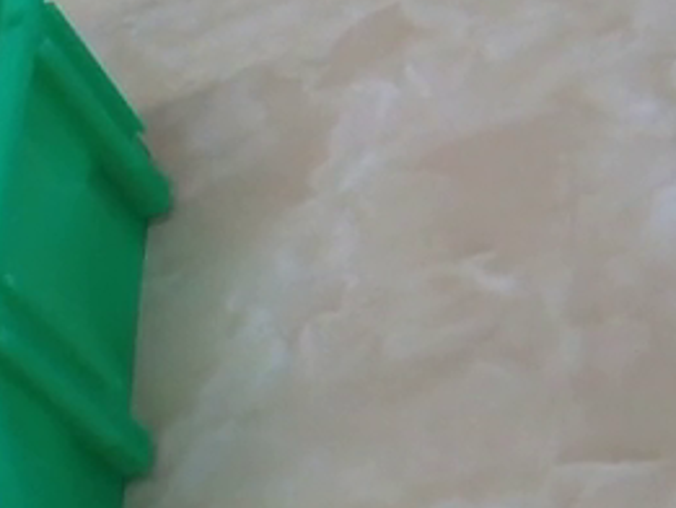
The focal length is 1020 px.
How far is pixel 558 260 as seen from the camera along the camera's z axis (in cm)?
25.9

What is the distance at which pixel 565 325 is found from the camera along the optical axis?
24.7 centimetres

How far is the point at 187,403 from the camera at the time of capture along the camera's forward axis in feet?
0.903

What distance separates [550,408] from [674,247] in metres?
0.051

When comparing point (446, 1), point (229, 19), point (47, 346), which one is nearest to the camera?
point (47, 346)

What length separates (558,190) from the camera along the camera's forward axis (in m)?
0.273

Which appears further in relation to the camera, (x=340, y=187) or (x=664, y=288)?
(x=340, y=187)

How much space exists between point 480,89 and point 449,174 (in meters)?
0.032

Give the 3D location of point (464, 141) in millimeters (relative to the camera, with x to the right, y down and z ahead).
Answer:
(36, -31, 296)

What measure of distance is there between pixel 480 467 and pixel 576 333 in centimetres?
4.1

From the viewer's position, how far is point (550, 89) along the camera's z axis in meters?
0.295

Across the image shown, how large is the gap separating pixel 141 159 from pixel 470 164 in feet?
0.309

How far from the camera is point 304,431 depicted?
0.256 metres

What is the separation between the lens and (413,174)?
29.5cm

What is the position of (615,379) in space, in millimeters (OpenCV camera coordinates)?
(64, 29, 233)

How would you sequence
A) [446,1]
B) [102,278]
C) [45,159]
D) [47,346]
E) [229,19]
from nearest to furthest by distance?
[47,346] → [45,159] → [102,278] → [446,1] → [229,19]

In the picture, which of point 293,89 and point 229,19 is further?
point 229,19

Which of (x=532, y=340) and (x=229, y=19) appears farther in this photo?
(x=229, y=19)

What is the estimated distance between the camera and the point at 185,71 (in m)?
0.364

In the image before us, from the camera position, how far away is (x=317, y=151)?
31.5cm

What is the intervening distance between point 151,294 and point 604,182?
133 mm

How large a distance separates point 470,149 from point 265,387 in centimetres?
8.9

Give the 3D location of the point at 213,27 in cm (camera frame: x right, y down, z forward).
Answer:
(-4.4, -7.8, 37.3)
